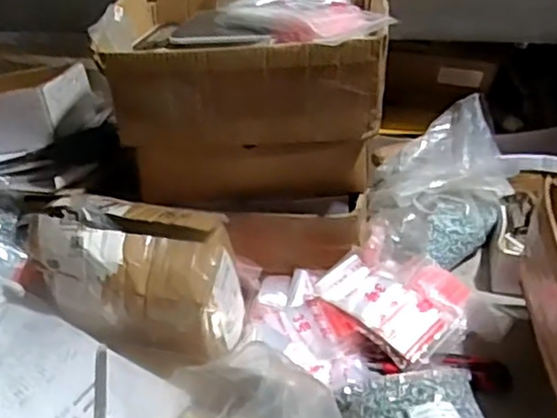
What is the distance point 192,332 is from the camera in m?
0.690

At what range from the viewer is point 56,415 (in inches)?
24.65

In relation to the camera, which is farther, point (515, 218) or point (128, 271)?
point (515, 218)

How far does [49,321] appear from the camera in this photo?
726 mm

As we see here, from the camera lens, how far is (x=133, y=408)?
0.633m

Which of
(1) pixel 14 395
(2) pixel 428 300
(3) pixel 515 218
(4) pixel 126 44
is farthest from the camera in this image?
(3) pixel 515 218

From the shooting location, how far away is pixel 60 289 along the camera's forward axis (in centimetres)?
71.5

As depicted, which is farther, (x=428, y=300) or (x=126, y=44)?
(x=428, y=300)

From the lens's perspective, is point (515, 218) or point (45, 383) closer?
point (45, 383)

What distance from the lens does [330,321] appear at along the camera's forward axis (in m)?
0.787

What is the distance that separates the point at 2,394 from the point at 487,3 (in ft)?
2.457

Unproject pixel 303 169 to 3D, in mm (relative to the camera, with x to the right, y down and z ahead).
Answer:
(28, -47, 804)

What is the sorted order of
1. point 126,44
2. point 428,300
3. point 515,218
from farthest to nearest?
point 515,218, point 428,300, point 126,44

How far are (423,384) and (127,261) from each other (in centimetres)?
32.8

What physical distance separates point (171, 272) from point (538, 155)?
611mm

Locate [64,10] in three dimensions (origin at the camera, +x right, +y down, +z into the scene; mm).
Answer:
(-330, -305, 995)

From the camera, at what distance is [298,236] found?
858mm

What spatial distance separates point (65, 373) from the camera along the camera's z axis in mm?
671

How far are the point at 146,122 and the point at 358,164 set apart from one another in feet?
0.871

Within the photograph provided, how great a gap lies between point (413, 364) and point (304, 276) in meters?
0.185

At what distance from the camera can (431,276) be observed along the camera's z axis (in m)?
0.853

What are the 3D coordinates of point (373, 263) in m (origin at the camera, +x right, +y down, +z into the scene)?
(0.121, 0.071, 0.871)

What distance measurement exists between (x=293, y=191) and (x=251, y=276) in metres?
0.118
